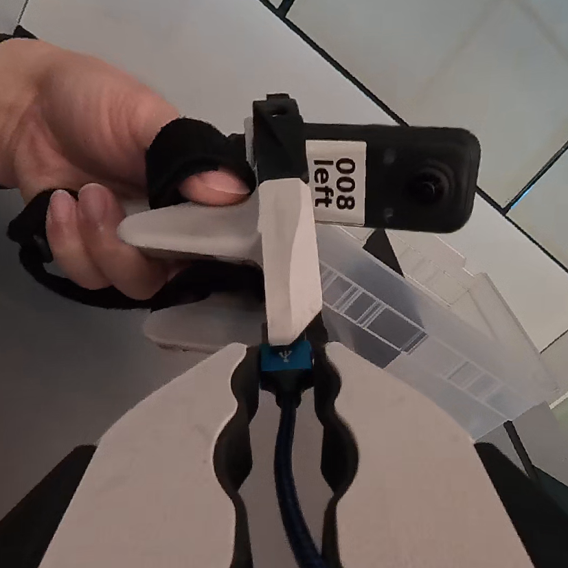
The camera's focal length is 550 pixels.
the point at (562,292) or the point at (226,312) in front ... the point at (226,312)
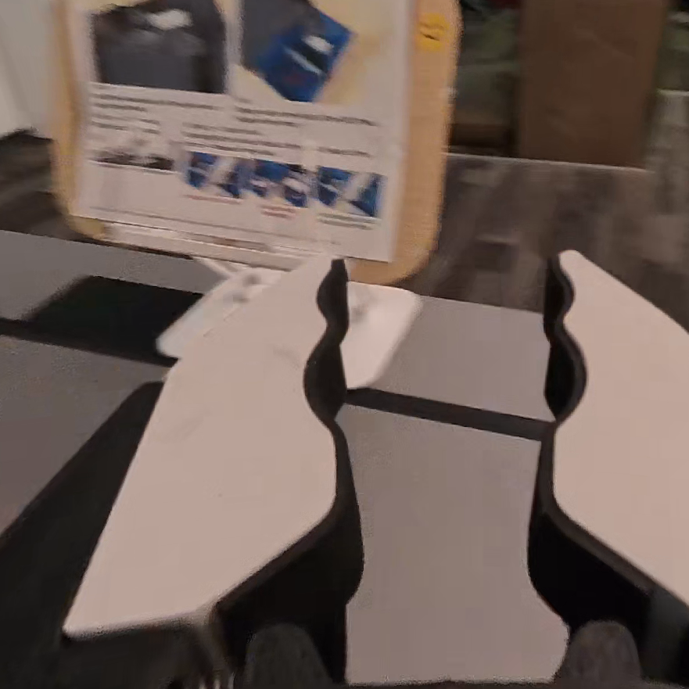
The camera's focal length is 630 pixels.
the point at (306,109) or the point at (418,350) in front ... the point at (306,109)
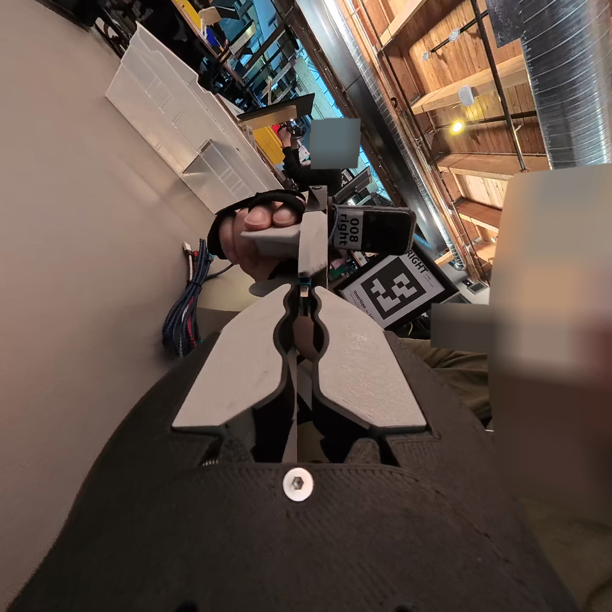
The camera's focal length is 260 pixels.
the point at (119,277) or the point at (160,268) in front ... the point at (119,277)
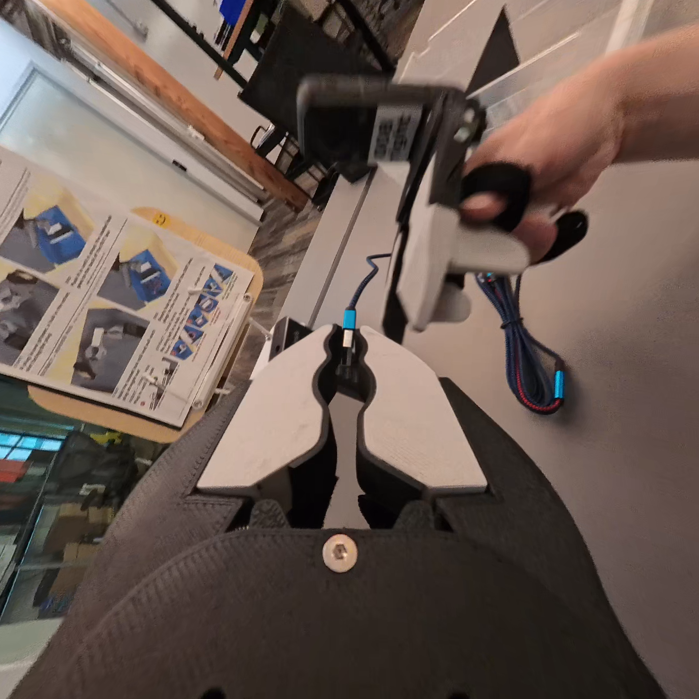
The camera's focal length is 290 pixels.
the point at (149,115) or the point at (97,191) in front ... the point at (97,191)
